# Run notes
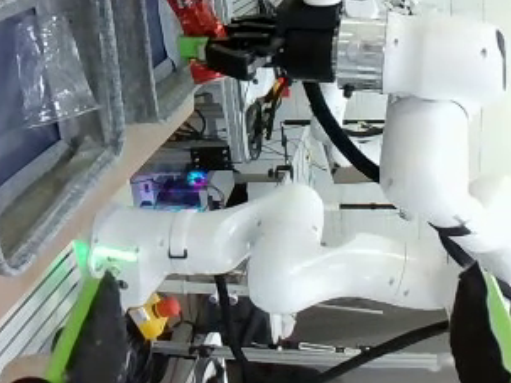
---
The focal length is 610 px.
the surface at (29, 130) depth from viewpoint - 628 millimeters.
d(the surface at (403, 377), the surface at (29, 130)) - 3366 millimeters.
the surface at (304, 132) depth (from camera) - 2752 millimeters.
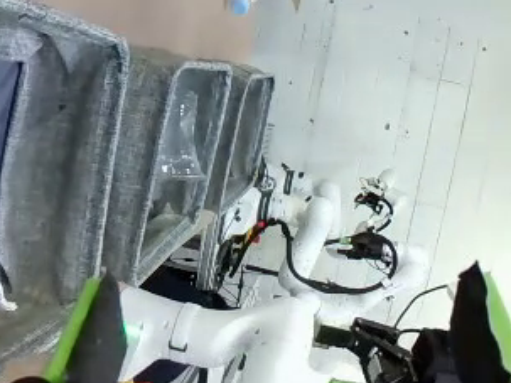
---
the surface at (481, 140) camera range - 3735 millimeters.
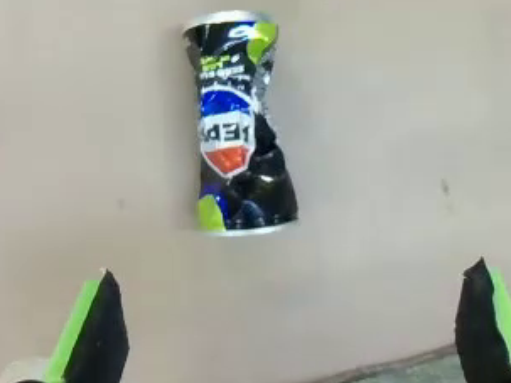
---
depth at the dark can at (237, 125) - 297 millimeters.
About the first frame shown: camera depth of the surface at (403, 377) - 3558 millimeters.
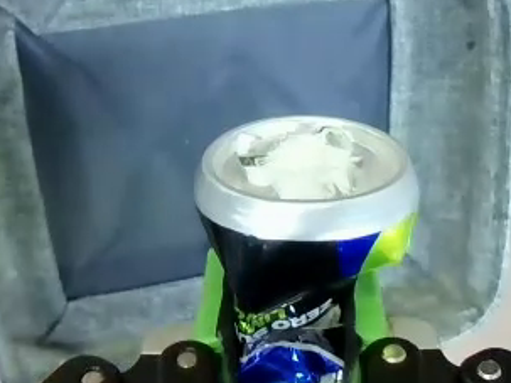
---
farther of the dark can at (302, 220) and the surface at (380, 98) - The surface at (380, 98).
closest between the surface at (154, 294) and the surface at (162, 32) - The surface at (162, 32).
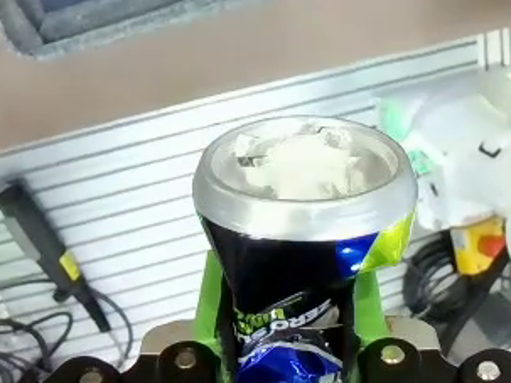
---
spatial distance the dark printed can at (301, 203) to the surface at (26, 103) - 527 millimeters.
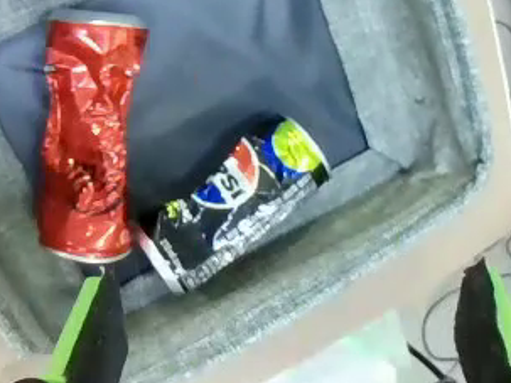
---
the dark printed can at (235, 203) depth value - 335 millimeters.
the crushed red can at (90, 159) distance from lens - 293 millimeters.
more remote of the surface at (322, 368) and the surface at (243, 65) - The surface at (322, 368).
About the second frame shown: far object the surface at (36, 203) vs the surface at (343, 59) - The surface at (343, 59).
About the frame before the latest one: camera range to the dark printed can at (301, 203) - 122 millimeters.
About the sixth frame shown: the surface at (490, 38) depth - 431 millimeters.
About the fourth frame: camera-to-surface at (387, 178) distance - 124 millimeters.
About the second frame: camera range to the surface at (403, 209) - 3846 millimeters.
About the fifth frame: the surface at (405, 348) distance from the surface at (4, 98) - 554 millimeters.
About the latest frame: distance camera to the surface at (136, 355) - 333 millimeters.
